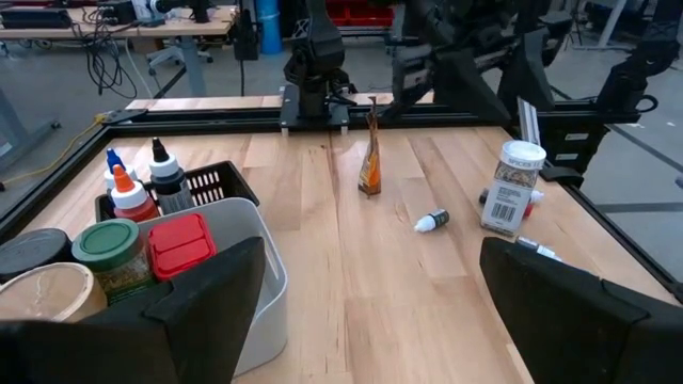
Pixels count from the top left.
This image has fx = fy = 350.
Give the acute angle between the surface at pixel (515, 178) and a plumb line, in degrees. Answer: 2
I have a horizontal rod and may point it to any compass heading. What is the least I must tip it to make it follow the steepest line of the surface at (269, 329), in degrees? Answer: 85
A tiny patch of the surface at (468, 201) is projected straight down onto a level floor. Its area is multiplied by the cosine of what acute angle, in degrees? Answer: 0
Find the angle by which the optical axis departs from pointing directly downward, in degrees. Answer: 54
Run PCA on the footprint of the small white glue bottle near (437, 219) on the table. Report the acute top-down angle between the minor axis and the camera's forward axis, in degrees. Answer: 30
